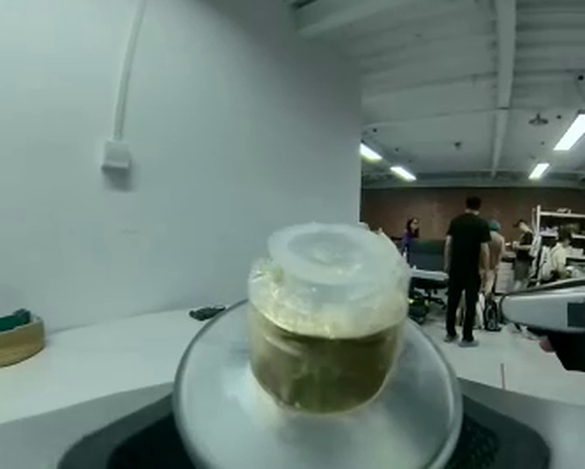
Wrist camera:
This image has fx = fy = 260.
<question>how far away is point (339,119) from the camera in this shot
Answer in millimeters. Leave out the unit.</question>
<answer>2013</answer>
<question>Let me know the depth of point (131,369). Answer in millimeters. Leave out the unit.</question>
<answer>556</answer>
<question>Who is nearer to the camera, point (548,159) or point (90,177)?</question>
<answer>point (90,177)</answer>
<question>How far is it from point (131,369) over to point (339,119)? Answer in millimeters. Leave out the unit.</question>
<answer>2063</answer>
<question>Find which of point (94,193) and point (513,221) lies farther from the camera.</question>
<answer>point (513,221)</answer>
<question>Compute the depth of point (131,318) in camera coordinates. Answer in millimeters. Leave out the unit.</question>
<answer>894</answer>
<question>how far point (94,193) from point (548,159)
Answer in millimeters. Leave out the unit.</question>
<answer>6095</answer>
